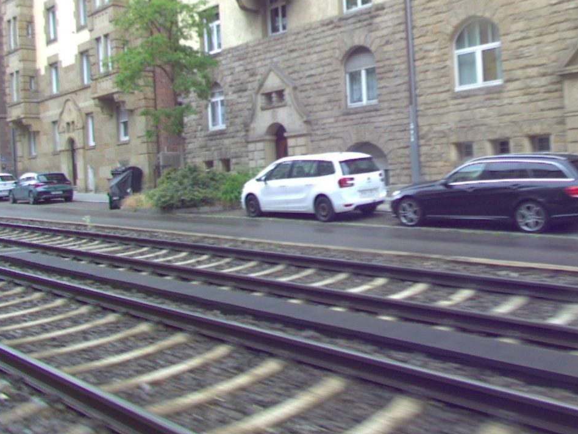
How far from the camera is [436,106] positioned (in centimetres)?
1797

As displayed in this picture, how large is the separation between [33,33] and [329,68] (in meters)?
26.2

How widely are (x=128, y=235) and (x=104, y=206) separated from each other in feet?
43.9

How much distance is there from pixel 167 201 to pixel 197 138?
7737 mm

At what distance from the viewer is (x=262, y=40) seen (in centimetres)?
2357

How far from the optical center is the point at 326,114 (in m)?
21.4

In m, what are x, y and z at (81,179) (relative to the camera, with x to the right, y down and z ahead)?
(-11.54, -2.11, 35.87)

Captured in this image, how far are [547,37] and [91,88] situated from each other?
24.4 meters

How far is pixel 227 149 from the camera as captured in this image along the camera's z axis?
25.8 meters

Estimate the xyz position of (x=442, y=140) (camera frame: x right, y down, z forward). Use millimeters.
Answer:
(4662, -2231, 17856)

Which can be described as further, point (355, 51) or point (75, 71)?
point (75, 71)

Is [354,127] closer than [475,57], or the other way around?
[475,57]

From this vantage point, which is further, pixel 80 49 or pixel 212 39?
pixel 80 49

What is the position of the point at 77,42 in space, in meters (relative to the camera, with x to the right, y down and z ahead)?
(-11.83, -9.60, 35.40)

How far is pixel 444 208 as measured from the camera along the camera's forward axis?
41.1ft

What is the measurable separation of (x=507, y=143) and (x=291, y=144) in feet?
27.6

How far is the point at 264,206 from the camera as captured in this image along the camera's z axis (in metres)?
16.9

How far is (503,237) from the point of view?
1044 cm

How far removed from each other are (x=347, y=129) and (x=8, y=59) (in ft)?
95.0

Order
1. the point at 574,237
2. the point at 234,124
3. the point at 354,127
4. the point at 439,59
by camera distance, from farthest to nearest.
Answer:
the point at 234,124, the point at 354,127, the point at 439,59, the point at 574,237

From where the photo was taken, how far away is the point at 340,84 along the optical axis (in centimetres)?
2085

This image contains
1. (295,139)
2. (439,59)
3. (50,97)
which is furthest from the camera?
(50,97)

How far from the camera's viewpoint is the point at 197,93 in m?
22.5
